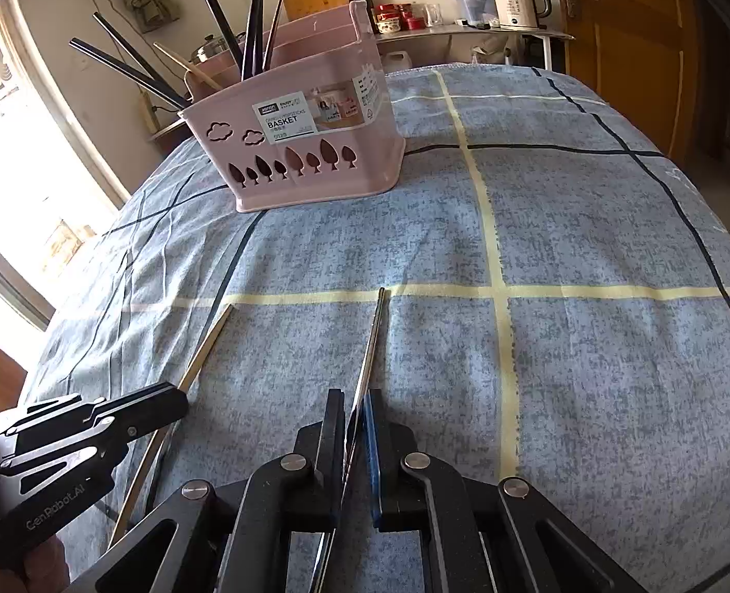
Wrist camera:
So how far is the spot at (x=445, y=145) from the spot at (x=132, y=88) (centimetres)? No need to be exact.
164
Which one is more in the foreground, the basket at pixel (x=301, y=163) or the metal chopstick at pixel (x=370, y=334)?
metal chopstick
Compute the depth of the spot at (x=85, y=355) in camera coordinates. I need it in centimetres. No need to be exact.
21
The metal chopstick at pixel (x=370, y=334) and the basket at pixel (x=301, y=163): distance (centimetres)? No need to be exact.
15
